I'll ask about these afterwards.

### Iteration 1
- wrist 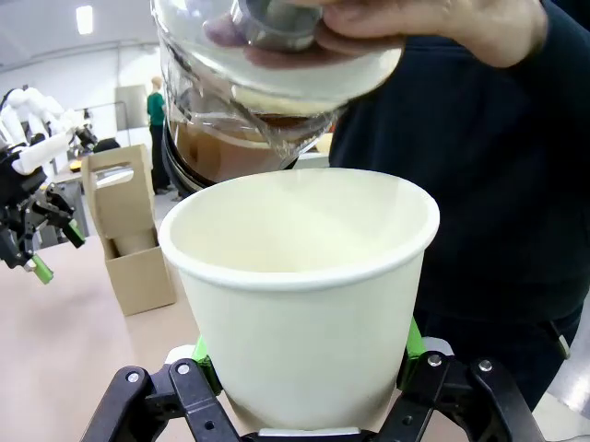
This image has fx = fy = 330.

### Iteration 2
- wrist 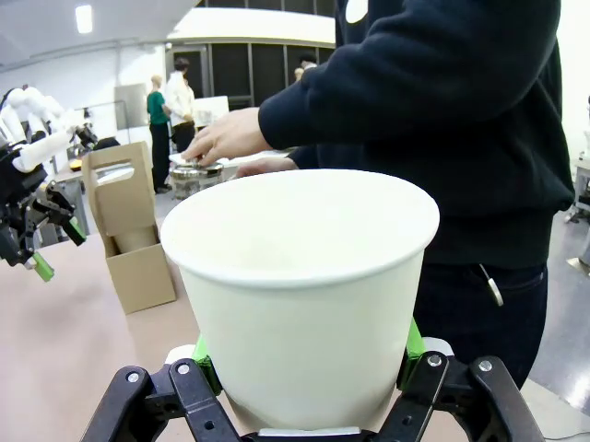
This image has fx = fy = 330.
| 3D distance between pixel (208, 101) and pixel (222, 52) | 5.8 feet |
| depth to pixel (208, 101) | 15.2 feet |
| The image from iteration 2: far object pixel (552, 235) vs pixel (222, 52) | pixel (222, 52) |
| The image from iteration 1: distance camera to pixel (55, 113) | 5.8 feet |
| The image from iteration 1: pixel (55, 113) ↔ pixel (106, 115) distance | 13.1 feet |
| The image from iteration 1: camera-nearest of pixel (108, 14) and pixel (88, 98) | pixel (108, 14) |
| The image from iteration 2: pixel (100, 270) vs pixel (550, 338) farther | pixel (550, 338) |
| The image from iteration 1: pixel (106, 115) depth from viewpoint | 16.8 feet |
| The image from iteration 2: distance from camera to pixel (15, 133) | 4.6 feet |
